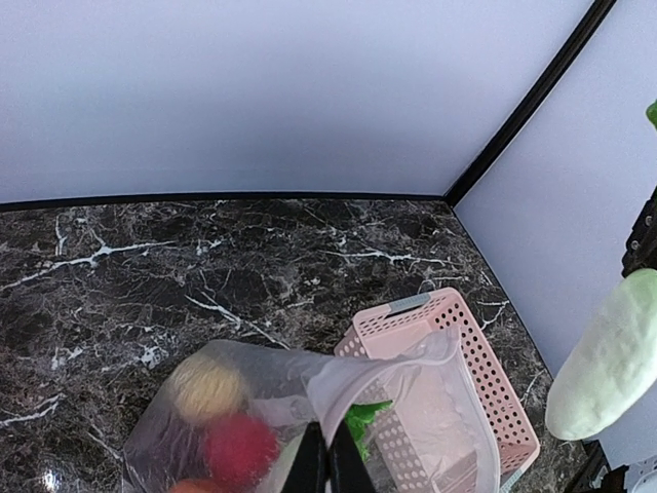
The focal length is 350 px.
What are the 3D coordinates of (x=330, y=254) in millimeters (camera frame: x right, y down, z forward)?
(16, 10, 575)

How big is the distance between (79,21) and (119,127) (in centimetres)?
16.3

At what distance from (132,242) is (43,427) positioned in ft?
0.891

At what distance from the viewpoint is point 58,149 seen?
0.383 m

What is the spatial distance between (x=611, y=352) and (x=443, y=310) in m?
0.386

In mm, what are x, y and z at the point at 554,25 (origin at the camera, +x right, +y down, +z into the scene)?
(478, -453, 504)

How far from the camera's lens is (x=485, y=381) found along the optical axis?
469 mm

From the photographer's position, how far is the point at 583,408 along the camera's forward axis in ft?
0.513

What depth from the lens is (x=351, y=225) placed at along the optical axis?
644 millimetres

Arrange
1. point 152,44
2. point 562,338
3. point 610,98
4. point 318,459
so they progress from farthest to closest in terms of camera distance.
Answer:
1. point 562,338
2. point 610,98
3. point 152,44
4. point 318,459

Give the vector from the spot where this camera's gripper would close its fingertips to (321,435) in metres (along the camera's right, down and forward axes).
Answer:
(-0.002, -0.006, -0.010)

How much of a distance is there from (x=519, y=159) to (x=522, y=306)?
13.83 inches

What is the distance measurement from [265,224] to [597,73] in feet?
2.502

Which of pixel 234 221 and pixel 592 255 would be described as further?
pixel 592 255

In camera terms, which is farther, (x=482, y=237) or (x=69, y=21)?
(x=482, y=237)

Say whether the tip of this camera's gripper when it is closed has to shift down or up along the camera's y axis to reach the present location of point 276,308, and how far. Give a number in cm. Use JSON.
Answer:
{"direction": "down", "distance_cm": 2.8}

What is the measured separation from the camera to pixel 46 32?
0.854ft

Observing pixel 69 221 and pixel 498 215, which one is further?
pixel 498 215

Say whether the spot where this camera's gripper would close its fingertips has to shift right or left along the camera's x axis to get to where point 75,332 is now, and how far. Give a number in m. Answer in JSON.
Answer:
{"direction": "left", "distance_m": 0.290}

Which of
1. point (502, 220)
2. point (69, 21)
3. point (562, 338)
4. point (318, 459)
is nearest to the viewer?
point (318, 459)

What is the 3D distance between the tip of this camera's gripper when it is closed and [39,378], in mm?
380

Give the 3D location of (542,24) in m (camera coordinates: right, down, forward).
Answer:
(0.437, -0.440, 0.498)

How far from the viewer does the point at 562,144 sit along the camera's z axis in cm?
63.2

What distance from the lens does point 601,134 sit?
54.8 cm

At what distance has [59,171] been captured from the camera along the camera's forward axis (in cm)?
40.9

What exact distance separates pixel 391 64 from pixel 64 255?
0.555 m

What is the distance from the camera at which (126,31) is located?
0.312 metres
